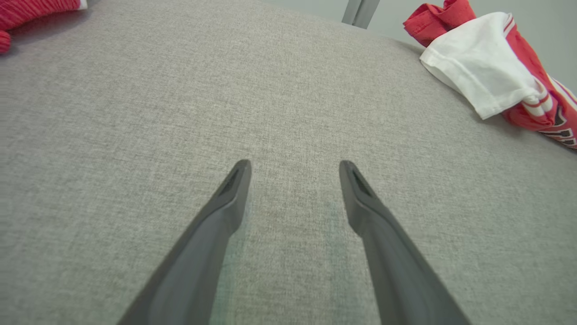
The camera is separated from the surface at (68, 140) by 11.4 centimeters.
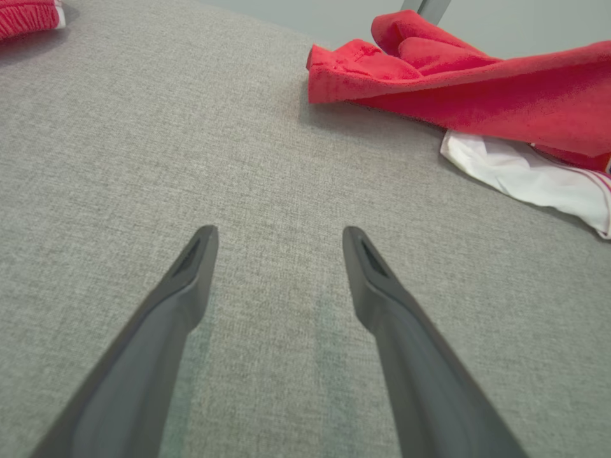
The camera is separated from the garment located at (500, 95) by 21.4 centimeters.
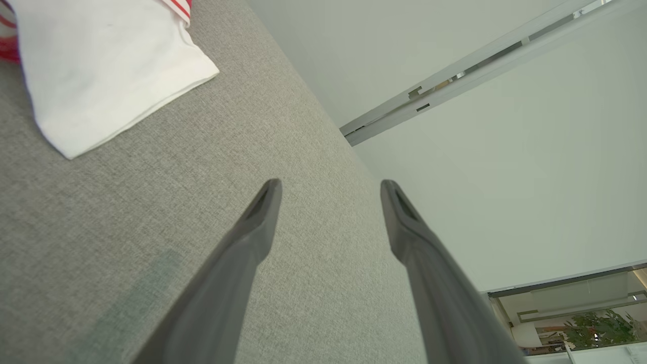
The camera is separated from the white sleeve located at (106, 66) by 13.8 centimeters.
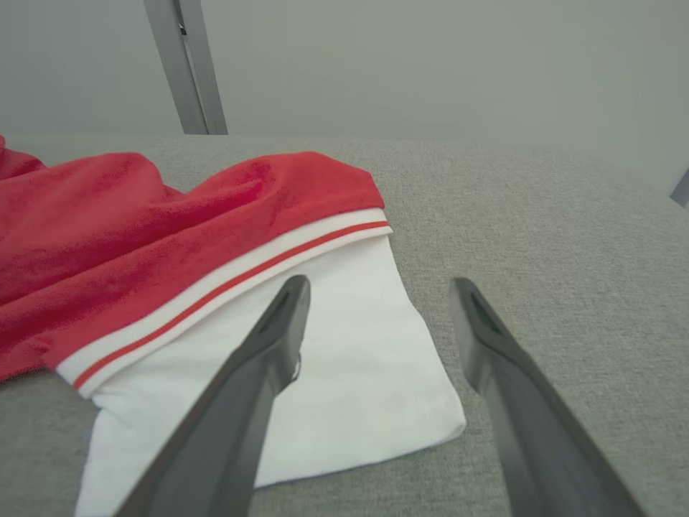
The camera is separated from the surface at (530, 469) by 5.8 centimeters.
